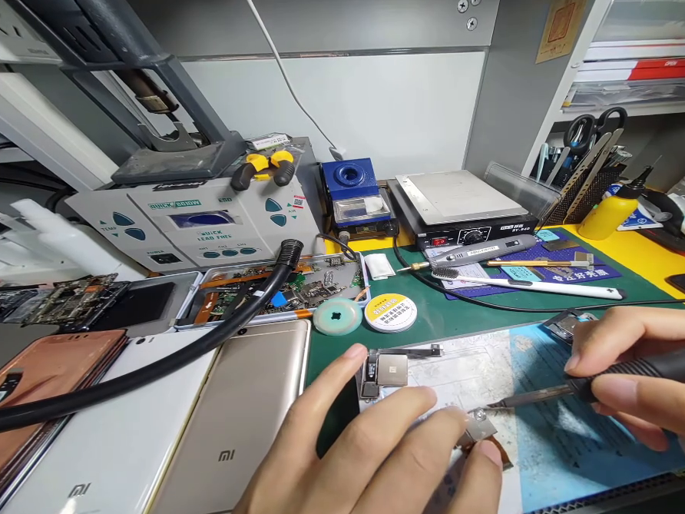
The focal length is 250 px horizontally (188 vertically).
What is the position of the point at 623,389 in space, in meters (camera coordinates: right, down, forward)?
(0.113, 0.071, 0.078)

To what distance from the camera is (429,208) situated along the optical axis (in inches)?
11.80

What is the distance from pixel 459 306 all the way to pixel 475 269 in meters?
0.066

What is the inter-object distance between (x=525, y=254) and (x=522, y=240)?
2.6 cm

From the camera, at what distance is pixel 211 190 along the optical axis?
0.247 m

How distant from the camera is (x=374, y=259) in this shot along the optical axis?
0.300m

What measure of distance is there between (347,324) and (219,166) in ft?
0.755

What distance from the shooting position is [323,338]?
23.7 centimetres

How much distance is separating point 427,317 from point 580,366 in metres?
0.136

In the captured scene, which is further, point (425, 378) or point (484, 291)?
point (484, 291)

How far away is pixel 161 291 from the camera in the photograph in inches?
12.40

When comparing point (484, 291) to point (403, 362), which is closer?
point (403, 362)

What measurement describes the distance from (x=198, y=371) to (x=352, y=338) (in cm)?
12.1

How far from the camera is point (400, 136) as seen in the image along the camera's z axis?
0.611 m

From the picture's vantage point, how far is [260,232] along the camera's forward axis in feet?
0.914

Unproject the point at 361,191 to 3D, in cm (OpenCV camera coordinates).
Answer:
(3.0, -12.3, 34.9)

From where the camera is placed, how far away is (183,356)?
0.216 m

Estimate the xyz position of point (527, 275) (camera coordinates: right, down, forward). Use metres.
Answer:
(0.204, 0.027, 0.236)

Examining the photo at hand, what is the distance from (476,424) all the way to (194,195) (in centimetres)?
30.4

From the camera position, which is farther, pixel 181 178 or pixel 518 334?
pixel 181 178

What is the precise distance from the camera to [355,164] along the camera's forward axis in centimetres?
33.2
